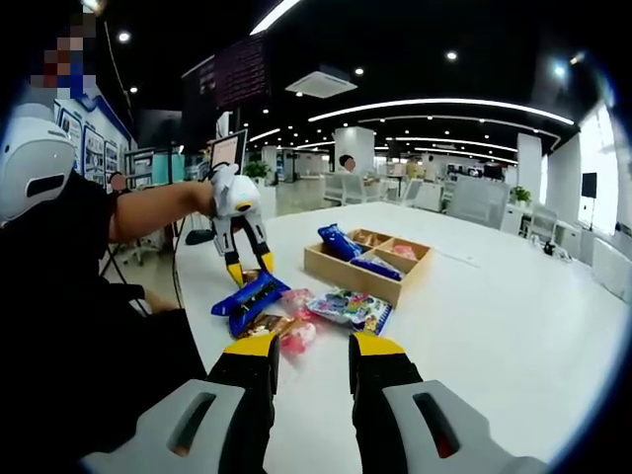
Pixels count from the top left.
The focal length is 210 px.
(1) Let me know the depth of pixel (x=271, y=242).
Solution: ~0.572 metres
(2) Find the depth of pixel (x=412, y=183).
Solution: ~2.266 metres
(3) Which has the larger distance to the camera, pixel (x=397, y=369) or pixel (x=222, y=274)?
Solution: pixel (x=222, y=274)
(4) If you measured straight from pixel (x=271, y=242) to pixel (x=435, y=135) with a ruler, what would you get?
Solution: ~6.033 metres
